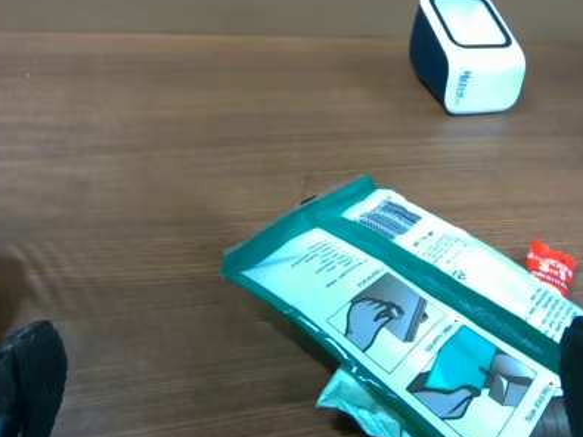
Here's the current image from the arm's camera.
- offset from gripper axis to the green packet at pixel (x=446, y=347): Right by 62 mm, then down by 98 mm
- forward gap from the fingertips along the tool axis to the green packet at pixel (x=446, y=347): 95 mm
